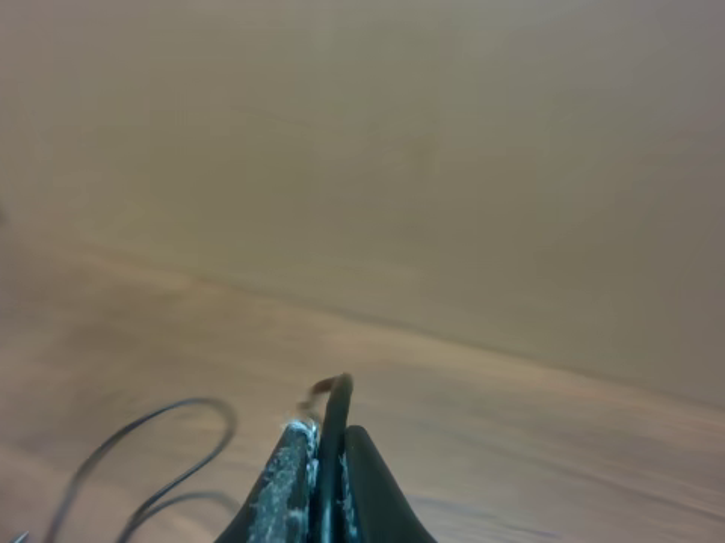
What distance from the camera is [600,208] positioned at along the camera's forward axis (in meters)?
0.583

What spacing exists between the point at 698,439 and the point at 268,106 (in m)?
0.696

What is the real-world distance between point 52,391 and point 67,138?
400mm

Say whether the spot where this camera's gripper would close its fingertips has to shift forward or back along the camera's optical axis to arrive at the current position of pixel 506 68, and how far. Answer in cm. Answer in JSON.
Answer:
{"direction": "forward", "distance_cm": 42.7}

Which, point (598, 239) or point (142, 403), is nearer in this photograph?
point (598, 239)

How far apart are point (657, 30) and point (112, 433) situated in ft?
2.456

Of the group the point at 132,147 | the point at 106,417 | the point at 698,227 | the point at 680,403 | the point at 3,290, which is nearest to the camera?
the point at 698,227

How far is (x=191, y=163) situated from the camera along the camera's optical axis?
71.9 cm

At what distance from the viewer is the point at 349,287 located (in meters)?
0.767

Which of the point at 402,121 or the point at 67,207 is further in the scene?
the point at 67,207

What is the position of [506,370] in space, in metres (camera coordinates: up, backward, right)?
(-0.143, -0.720, 0.208)

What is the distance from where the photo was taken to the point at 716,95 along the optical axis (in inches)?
18.96

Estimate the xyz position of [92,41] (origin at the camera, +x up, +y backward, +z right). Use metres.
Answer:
(0.316, -0.648, -0.370)

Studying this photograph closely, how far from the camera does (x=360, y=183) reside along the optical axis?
65.6 centimetres

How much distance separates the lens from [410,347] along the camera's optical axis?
2.456 ft

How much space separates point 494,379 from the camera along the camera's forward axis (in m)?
0.704

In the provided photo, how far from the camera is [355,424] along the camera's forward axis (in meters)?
0.638

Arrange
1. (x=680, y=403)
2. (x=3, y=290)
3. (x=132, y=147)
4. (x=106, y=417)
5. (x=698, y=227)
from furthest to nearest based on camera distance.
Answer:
(x=3, y=290)
(x=132, y=147)
(x=680, y=403)
(x=106, y=417)
(x=698, y=227)

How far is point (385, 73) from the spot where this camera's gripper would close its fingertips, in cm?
53.6

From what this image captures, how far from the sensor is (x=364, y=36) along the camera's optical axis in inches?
21.46

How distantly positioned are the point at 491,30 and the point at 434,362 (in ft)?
1.446

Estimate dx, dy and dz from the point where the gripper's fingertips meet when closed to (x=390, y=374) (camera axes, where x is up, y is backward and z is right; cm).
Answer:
(-11.3, -60.9, 4.4)

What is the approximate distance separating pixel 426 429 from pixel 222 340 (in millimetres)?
332

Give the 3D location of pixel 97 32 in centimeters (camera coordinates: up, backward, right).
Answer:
(32.3, -63.9, -35.8)

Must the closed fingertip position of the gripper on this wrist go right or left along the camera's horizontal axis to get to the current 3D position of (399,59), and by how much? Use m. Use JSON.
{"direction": "right", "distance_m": 0.046}

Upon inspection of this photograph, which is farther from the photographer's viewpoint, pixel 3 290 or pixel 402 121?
pixel 3 290

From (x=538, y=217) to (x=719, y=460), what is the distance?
0.370 m
